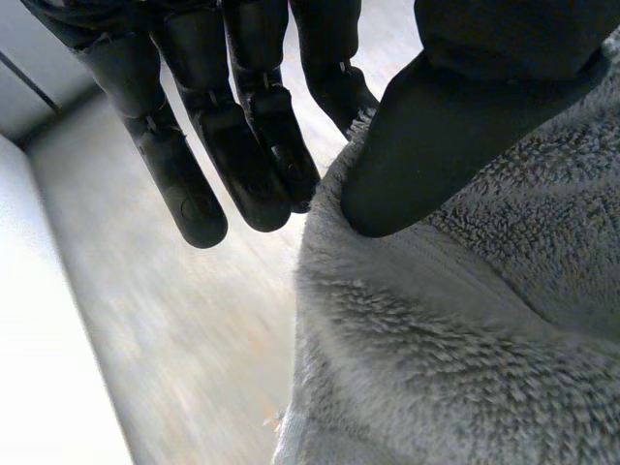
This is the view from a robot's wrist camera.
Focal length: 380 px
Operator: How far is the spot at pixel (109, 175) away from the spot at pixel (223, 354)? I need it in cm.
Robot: 64.0 cm
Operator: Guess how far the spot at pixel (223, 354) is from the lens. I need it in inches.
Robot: 26.0 in
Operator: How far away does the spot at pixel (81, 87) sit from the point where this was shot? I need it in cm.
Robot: 119.0 cm
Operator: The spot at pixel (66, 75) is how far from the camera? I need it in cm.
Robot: 114.2 cm
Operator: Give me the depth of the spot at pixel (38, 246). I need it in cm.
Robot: 87.0 cm
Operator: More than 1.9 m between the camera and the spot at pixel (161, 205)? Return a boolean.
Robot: false
